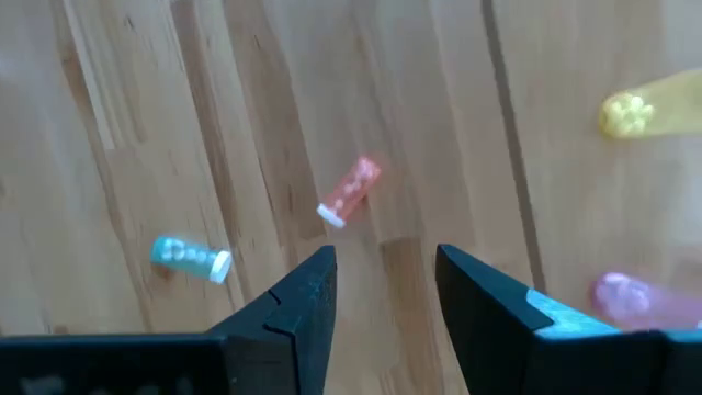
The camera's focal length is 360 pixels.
**how far to the yellow bottle @ (656, 109) from gripper tips in each direction
Use inches.**
10.2 in right, 0.7 in up and 9.1 in forward in the gripper frame.

**In the approach direction, what's the distance between the fingertips and the pink bottle @ (642, 306) in inches?**
7.3 in along the approach axis.

**sideways and vertical correction to aim the gripper at the white cap @ (223, 259) in inches?**
Slide 5.0 in left and 4.0 in down.

**I'm the arm. In my wrist camera, how far is the pink bottle @ (642, 306) above or below where I'm pointing in inches?**
Just 6.4 in down.

